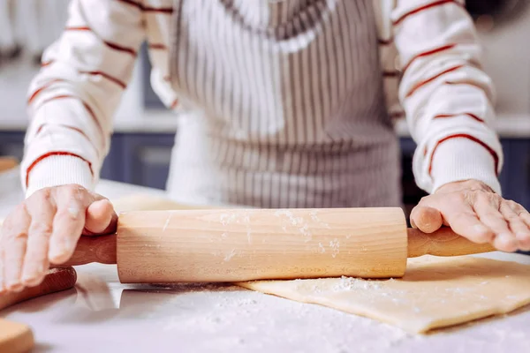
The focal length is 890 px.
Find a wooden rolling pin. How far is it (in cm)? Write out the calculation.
Location: (265, 243)
Opposite edges: (78, 246), (491, 246)
Apparent size = 491 − 78 = 413 px
True size ≈ 40.1 cm
Distance = focal length × true size / apparent size = 890 × 40.1 / 413 = 86.4 cm
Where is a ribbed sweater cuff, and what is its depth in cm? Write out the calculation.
Location: (464, 164)
Opposite edges: (433, 158), (495, 169)
Apparent size = √((495 − 433)² + (169 − 158)²) = 63 px
True size ≈ 6.8 cm
Distance = focal length × true size / apparent size = 890 × 6.8 / 63 = 96.1 cm
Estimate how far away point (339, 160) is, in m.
1.244
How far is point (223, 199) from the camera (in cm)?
129.8
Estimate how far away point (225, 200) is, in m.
1.296
